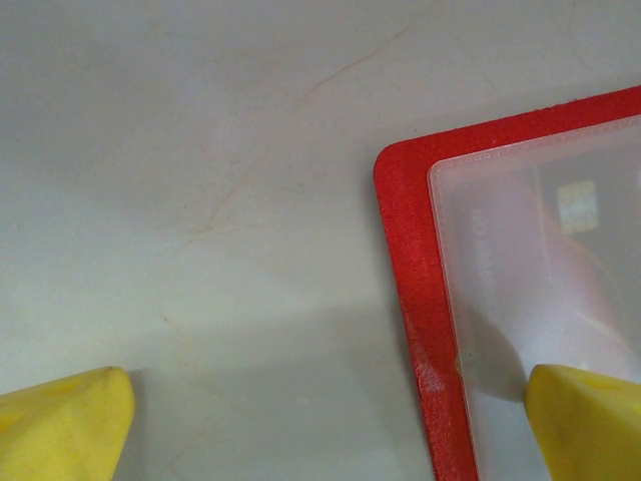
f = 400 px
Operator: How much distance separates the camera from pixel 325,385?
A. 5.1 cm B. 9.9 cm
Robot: B.
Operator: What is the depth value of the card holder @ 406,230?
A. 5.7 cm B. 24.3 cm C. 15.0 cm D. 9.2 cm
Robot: D.
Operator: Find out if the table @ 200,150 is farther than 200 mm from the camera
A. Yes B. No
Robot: B.
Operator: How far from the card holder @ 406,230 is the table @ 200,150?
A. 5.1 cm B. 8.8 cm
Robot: A.
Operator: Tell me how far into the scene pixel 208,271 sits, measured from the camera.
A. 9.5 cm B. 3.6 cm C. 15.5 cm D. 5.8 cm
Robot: A.
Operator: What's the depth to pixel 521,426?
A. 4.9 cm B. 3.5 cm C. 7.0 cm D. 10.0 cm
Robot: D.
